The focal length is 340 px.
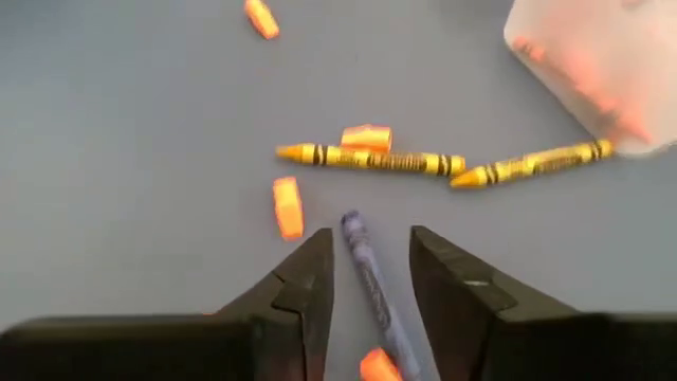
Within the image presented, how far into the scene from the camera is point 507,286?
68 mm

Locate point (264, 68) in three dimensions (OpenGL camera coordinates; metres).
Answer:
(-0.042, 0.070, -0.198)

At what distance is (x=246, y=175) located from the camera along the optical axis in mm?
167

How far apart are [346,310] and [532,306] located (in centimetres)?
9.2

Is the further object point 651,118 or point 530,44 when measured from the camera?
point 530,44

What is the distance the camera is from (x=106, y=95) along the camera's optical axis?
7.24 inches

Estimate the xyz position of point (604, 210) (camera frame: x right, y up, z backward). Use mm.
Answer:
(132, -10, -168)

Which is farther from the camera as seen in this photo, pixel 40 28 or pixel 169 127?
pixel 40 28

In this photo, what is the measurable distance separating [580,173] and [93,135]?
0.822 feet

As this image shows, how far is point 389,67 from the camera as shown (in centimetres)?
20.3

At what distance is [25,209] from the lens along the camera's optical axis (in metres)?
0.154

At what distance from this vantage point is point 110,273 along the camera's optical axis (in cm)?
14.4

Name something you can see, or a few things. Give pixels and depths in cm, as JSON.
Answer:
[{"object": "dark blue crayon", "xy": [364, 269], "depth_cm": 14.8}]

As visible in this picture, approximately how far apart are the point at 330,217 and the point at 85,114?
14.0 cm

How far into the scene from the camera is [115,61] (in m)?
0.194

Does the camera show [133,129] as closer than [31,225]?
No

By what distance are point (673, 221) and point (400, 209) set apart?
5.32 inches

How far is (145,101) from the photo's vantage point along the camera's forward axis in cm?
18.3
